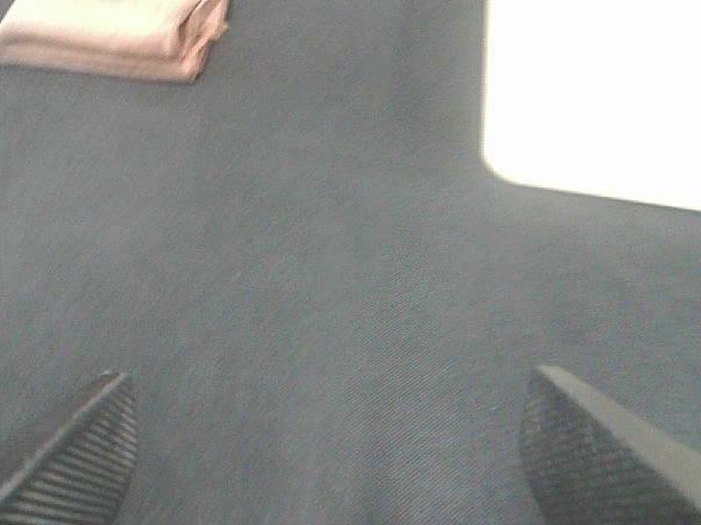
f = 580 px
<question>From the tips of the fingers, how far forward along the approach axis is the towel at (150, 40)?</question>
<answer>41.2 centimetres</answer>
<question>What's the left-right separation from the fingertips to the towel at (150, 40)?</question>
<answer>13.3 centimetres left</answer>
